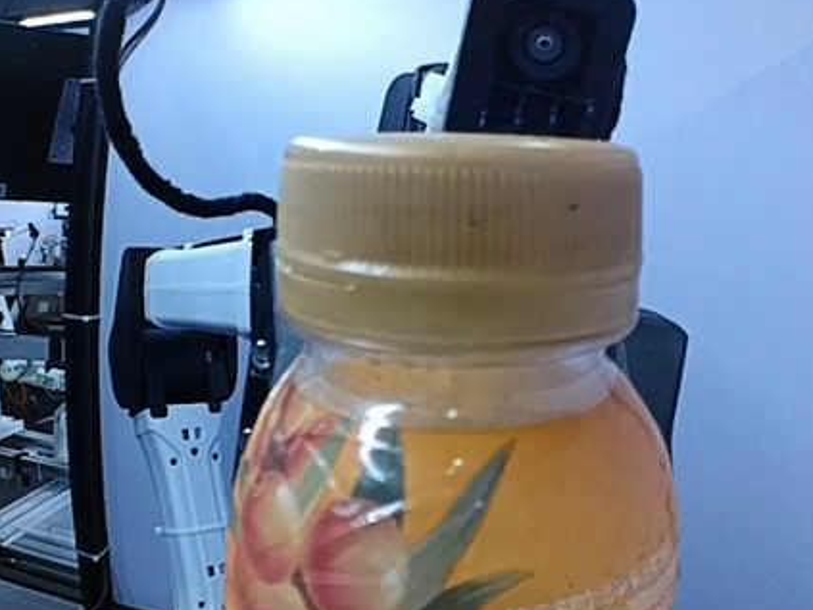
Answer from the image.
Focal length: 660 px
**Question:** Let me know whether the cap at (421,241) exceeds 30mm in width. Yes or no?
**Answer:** No.

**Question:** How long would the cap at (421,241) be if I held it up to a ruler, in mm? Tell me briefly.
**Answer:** The overall length of the cap at (421,241) works out to 38mm.

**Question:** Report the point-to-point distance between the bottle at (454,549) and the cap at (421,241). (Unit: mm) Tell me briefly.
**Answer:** The straight-line distance between the bottle at (454,549) and the cap at (421,241) is 28mm.

